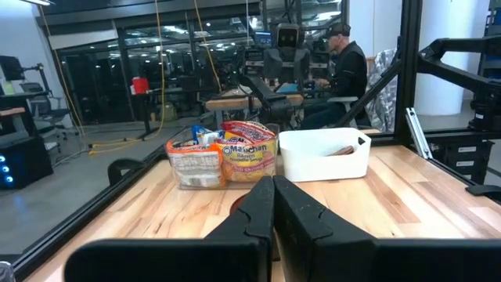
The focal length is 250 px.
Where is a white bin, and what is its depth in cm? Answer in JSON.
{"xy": [321, 164], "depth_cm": 57.0}
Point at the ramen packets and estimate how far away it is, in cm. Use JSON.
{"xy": [250, 157], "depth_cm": 56.9}
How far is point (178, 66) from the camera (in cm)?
440.5
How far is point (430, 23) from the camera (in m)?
3.52
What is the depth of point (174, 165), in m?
0.57
